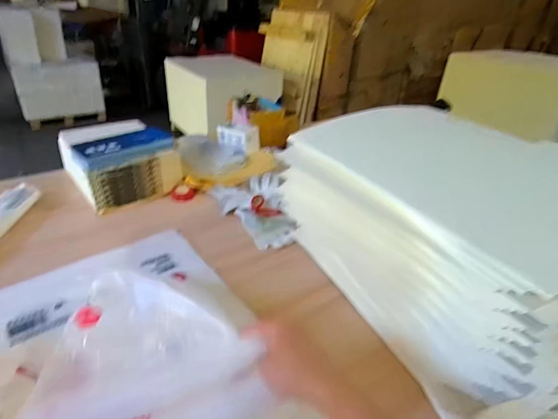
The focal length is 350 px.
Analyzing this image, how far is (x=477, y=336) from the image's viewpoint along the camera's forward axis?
42.5cm

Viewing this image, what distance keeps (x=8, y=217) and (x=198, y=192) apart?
0.48m

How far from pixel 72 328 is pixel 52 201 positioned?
59.5 cm

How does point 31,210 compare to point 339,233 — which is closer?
point 339,233

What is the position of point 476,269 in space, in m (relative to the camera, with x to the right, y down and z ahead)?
(0.210, 0.064, 0.390)

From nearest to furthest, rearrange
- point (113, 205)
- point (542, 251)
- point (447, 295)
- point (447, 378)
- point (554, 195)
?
1. point (447, 295)
2. point (447, 378)
3. point (554, 195)
4. point (542, 251)
5. point (113, 205)

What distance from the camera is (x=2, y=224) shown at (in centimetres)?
80.1

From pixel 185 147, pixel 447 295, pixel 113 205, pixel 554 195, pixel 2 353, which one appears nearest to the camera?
pixel 447 295

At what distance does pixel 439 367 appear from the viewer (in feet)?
1.70

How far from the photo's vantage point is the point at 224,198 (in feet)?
3.28

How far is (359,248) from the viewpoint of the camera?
0.60 meters

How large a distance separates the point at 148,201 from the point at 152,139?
0.593ft

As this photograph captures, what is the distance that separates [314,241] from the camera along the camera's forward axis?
2.409 feet

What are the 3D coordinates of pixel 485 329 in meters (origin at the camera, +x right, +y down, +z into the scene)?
(0.231, 0.134, 0.410)

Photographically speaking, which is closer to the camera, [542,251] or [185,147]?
[542,251]

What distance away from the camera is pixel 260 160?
3.985 ft

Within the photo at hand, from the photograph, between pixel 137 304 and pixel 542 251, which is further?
pixel 542 251

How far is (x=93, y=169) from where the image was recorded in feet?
2.88

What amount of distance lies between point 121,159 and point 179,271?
38.7 cm

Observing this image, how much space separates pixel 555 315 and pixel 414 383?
0.32 m

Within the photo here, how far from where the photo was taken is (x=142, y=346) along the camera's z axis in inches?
20.57

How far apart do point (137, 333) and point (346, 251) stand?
0.37 metres

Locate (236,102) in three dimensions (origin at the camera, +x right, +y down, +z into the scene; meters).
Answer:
(-0.164, -0.408, 1.340)
